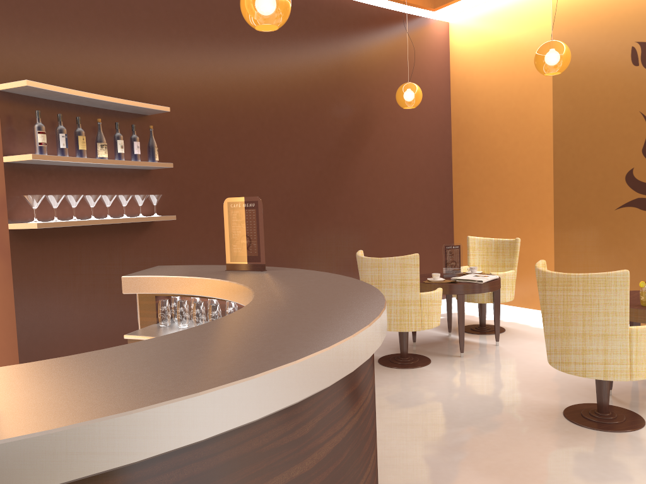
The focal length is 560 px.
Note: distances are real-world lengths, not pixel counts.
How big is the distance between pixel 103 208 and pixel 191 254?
989 millimetres

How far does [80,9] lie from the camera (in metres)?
4.05

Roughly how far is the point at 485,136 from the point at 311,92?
2.40 meters

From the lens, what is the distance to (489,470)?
118 inches

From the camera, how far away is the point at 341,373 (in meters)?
1.46

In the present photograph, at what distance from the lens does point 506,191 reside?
22.6 ft

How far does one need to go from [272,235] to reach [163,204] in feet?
4.43

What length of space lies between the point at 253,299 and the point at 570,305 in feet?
6.99

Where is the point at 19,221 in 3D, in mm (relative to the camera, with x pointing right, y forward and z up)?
(-1956, 3611, 132)

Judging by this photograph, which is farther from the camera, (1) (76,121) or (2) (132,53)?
(2) (132,53)

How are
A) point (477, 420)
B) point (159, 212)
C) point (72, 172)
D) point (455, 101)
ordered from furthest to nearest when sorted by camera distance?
1. point (455, 101)
2. point (159, 212)
3. point (72, 172)
4. point (477, 420)

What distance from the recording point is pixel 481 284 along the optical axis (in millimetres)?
5101

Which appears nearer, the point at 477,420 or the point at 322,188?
the point at 477,420

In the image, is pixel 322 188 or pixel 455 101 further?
pixel 455 101

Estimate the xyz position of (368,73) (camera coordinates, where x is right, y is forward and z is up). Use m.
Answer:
(0.54, 6.67, 2.01)

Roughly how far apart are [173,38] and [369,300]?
3711 millimetres

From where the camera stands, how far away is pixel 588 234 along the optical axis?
19.8ft

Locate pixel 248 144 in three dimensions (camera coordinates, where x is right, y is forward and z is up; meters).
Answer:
(-0.73, 5.54, 0.97)

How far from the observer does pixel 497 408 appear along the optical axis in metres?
3.87

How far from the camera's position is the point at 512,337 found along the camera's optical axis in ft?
19.0

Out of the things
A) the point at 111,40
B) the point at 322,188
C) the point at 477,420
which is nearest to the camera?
the point at 477,420

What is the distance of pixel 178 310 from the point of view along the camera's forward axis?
2.99m

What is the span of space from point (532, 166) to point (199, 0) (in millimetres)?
4090
